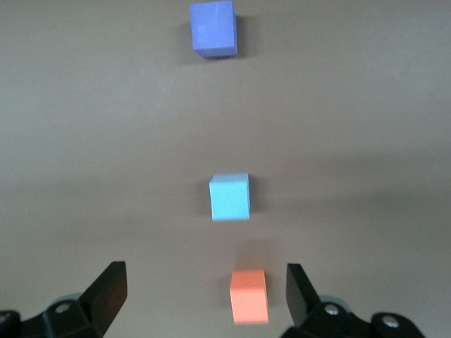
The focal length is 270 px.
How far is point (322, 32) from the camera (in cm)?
42.1
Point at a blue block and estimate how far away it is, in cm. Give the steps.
Position in the image: (230, 196)
Endpoints: (210, 198), (249, 196)
Apparent size = sqrt((249 - 210)**2 + (198 - 196)**2) = 39 px
Real size ~ 6.1 cm
Depth = focal length * real size / apparent size = 270 * 6.1 / 39 = 42.2 cm
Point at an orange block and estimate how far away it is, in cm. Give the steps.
Position in the image: (248, 296)
Endpoints: (230, 298), (267, 296)
Apparent size = sqrt((267 - 230)**2 + (298 - 296)**2) = 37 px
Real size ~ 6.3 cm
Depth = focal length * real size / apparent size = 270 * 6.3 / 37 = 46.0 cm
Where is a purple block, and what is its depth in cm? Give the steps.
Position in the image: (213, 29)
Endpoints: (192, 31), (236, 27)
Apparent size = sqrt((236 - 192)**2 + (31 - 27)**2) = 44 px
Real size ~ 6.2 cm
Depth = focal length * real size / apparent size = 270 * 6.2 / 44 = 38.0 cm
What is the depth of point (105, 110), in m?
0.483
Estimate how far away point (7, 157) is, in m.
0.521
